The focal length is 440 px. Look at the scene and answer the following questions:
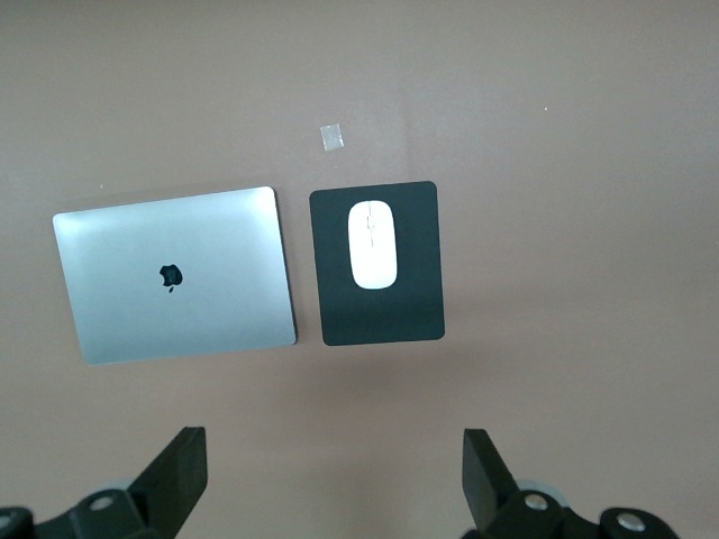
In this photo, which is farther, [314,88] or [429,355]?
[429,355]

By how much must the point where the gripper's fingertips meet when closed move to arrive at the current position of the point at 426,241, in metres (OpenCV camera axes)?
(0.092, -0.104, 0.398)

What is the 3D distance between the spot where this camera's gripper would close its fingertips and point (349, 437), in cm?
47.6

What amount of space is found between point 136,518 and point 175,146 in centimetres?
54.2

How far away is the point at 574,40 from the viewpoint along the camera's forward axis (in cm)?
51.7

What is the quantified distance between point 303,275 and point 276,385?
160 millimetres

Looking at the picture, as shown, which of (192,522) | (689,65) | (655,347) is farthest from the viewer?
(192,522)

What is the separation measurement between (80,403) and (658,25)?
905 mm

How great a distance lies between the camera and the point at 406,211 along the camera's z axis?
55.8cm

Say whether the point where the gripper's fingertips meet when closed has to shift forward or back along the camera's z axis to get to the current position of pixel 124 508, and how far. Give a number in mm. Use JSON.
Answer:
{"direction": "back", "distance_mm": 58}

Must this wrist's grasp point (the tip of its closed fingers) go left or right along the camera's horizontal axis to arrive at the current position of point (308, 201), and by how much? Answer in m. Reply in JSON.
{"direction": "left", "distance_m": 0.060}

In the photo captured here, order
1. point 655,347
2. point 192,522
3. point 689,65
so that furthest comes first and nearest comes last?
point 192,522
point 655,347
point 689,65

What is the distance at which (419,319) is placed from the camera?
578mm

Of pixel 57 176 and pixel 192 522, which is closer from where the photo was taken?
pixel 57 176

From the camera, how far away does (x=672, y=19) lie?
50.8cm

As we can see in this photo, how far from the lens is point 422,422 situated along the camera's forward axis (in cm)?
60.1

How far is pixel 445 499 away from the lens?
61.7 cm

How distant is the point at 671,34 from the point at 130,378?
82.3 cm

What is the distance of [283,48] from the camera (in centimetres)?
53.6

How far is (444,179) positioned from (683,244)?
1.031 ft

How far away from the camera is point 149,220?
56.7 cm

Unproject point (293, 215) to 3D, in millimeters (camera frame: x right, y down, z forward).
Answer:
(-90, -77, 566)

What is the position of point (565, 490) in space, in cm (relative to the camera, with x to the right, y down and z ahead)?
(28.4, 30.3, 60.5)

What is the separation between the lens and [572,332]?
0.57 m

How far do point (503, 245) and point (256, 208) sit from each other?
0.32 meters

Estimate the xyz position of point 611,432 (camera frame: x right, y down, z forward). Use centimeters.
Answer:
(33.9, 21.6, 58.9)
